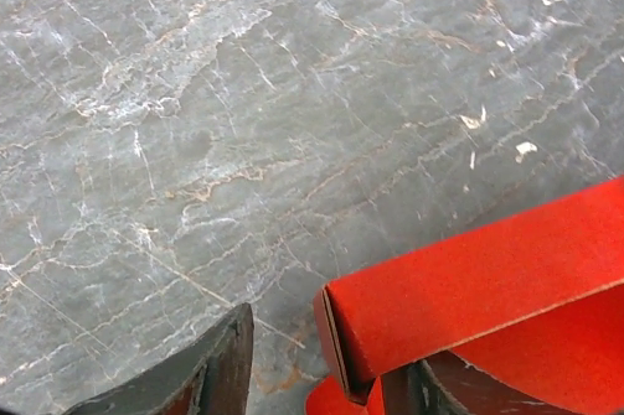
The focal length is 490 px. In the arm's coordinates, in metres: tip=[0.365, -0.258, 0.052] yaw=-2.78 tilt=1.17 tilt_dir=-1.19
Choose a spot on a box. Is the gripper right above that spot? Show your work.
Box: pixel (500, 273)
Where the gripper would land: (319, 335)
Offset right in the picture: about 0.044 m
Offset up in the picture: about 0.004 m
Picture right, in the arm's axes = (cos(yaw), sin(yaw)) = (cos(-2.78), sin(-2.78)) = (-0.935, -0.354)
Picture up, in the arm's axes = (-sin(yaw), cos(yaw)) = (0.354, -0.935)
Move = offset right * picture right + offset up * picture up = 0.044 * (-0.935, -0.354) + 0.004 * (0.354, -0.935) = (-0.040, -0.019) m
Target = tip + move = (0.365, -0.258) + (-0.040, -0.019) = (0.325, -0.277) m
Length of the move = sqrt((-0.040)^2 + (-0.019)^2) = 0.044 m
Lined up (within 0.02 m)? 0.044 >= 0.02, so no
